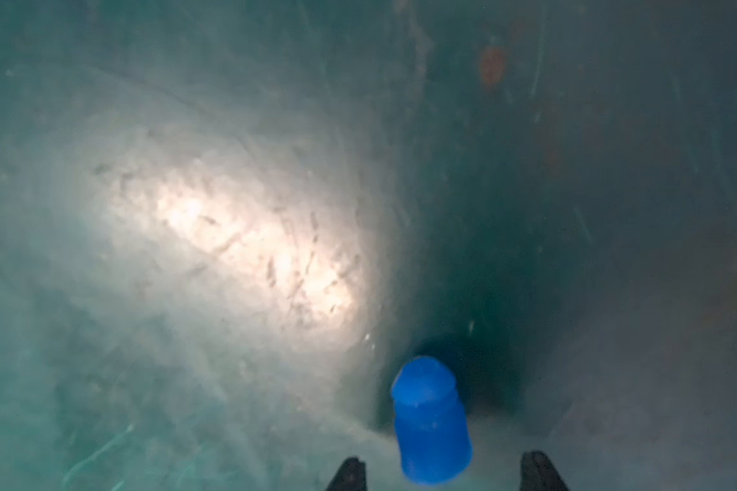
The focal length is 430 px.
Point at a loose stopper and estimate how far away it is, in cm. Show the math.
Location: (428, 422)
Opposite edges: (394, 426), (465, 413)
Size in pixels = √((465 - 394)² + (426 - 413)²) = 72 px
Actual size ≈ 1.5 cm
Depth = focal length × actual size / size in pixels = 430 × 1.5 / 72 = 9.0 cm
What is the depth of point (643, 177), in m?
0.09
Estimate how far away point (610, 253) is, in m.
0.09
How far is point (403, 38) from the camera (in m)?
0.08
